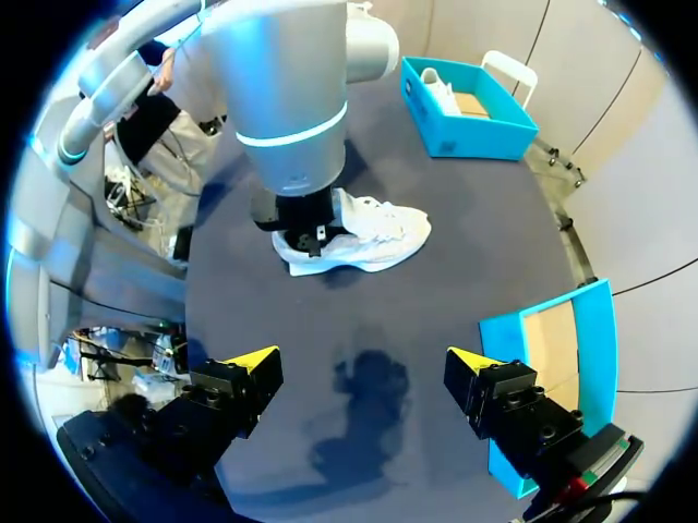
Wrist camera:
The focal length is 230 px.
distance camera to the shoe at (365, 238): 36.3 cm
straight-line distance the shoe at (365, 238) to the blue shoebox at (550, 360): 49.7 cm
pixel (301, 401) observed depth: 37.0 cm
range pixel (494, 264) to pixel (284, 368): 47.9 cm
